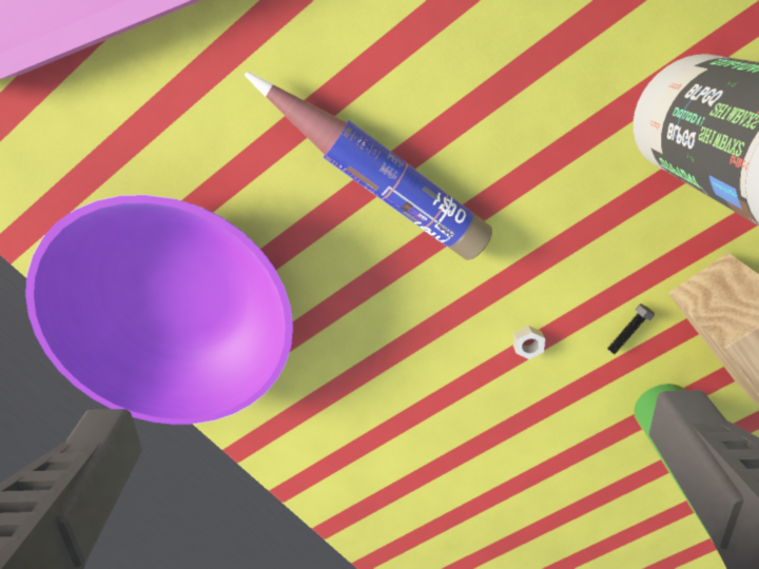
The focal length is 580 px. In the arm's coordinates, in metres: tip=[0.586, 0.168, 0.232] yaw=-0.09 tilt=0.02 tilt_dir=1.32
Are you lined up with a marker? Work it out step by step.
Marker: at (383, 173)
Spot straight below the gripper: (384, 210)
Gap right in the picture ≈ 0.000 m
Gap up in the picture ≈ 0.021 m
Picture right, in the arm's axes = (cos(yaw), sin(yaw)) = (cos(-0.09), sin(-0.09)) = (0.996, -0.090)
Picture up, in the arm's axes = (-sin(yaw), cos(yaw)) = (0.090, 0.996)
Move = gap right × picture right + gap up × picture up = 0.000 × (0.996, -0.090) + 0.021 × (0.090, 0.996) = (0.002, 0.021) m
Target = tip + move = (0.586, 0.168) + (0.002, 0.021) = (0.588, 0.189) m
Length of the move = √(0.002² + 0.021²) = 0.021 m
Lined up (within 0.02 m)? 0.021 ≥ 0.02, so no
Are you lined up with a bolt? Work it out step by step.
Bolt: at (631, 328)
Spot straight below the gripper: (384, 210)
Gap right in the picture ≈ 0.112 m
Gap up in the picture ≈ -0.059 m
Picture right, in the arm's axes = (cos(yaw), sin(yaw)) = (cos(-0.09), sin(-0.09)) = (0.996, -0.090)
Picture up, in the arm's axes = (-sin(yaw), cos(yaw)) = (0.090, 0.996)
Move = gap right × picture right + gap up × picture up = 0.112 × (0.996, -0.090) + (-0.059) × (0.090, 0.996) = (0.106, -0.069) m
Target = tip + move = (0.586, 0.168) + (0.106, -0.069) = (0.692, 0.099) m
Length of the move = √(0.106² + (-0.069)²) = 0.126 m
Lined up (within 0.02 m)? 0.126 ≥ 0.02, so no
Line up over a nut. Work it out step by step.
Nut: at (531, 348)
Spot straight below the gripper: (384, 210)
Gap right in the picture ≈ 0.068 m
Gap up in the picture ≈ -0.070 m
Picture right, in the arm's axes = (cos(yaw), sin(yaw)) = (cos(-0.09), sin(-0.09)) = (0.996, -0.090)
Picture up, in the arm's axes = (-sin(yaw), cos(yaw)) = (0.090, 0.996)
Move = gap right × picture right + gap up × picture up = 0.068 × (0.996, -0.090) + (-0.070) × (0.090, 0.996) = (0.061, -0.076) m
Target = tip + move = (0.586, 0.168) + (0.061, -0.076) = (0.647, 0.092) m
Length of the move = √(0.061² + (-0.076)²) = 0.097 m
Lined up to begin with (within 0.02 m)? 0.097 ≥ 0.02, so no
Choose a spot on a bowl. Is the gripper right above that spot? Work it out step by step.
Bowl: at (159, 309)
Spot straight below the gripper: (384, 210)
Gap right in the picture ≈ -0.104 m
Gap up in the picture ≈ -0.041 m
Picture right, in the arm's axes = (cos(yaw), sin(yaw)) = (cos(-0.09), sin(-0.09)) = (0.996, -0.090)
Picture up, in the arm's axes = (-sin(yaw), cos(yaw)) = (0.090, 0.996)
Move = gap right × picture right + gap up × picture up = -0.104 × (0.996, -0.090) + (-0.041) × (0.090, 0.996) = (-0.107, -0.031) m
Target = tip + move = (0.586, 0.168) + (-0.107, -0.031) = (0.479, 0.137) m
Length of the move = √((-0.107)² + (-0.031)²) = 0.111 m
Lined up (within 0.02 m)? 0.111 ≥ 0.02, so no
